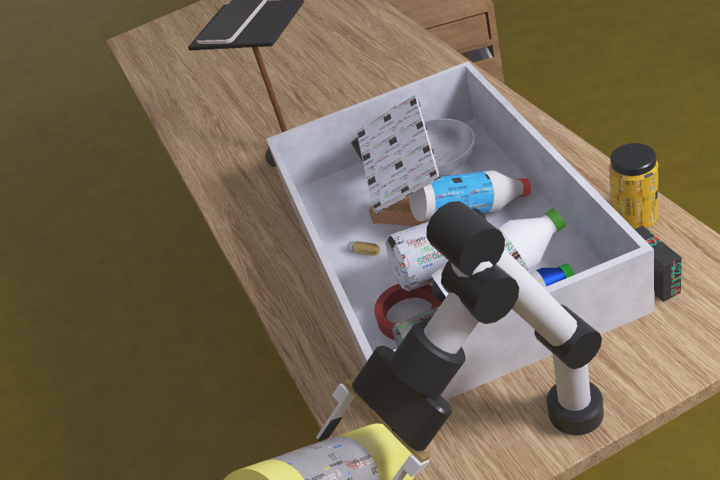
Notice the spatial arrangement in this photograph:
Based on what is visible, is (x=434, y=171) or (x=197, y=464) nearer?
(x=434, y=171)

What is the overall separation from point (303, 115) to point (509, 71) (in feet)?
4.52

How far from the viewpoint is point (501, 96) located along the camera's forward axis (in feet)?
4.69

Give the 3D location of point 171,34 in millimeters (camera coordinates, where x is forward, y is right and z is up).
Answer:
(2233, -505, 549)

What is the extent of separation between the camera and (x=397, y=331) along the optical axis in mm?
1152

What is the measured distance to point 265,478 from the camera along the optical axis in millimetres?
753

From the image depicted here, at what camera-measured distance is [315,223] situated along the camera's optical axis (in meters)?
1.48

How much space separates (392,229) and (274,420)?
802 mm

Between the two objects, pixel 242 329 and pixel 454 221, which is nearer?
pixel 454 221

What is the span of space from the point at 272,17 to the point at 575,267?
2.247 feet

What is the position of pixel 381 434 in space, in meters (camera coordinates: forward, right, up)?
(0.922, 0.024, -0.215)

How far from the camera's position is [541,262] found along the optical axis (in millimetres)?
1278

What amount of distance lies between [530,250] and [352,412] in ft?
1.08

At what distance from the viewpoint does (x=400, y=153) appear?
1.34 m

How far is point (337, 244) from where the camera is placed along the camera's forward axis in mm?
1422

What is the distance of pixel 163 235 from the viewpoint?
2.69 m

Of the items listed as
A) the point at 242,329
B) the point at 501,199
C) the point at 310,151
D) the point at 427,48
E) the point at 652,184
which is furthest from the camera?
the point at 242,329
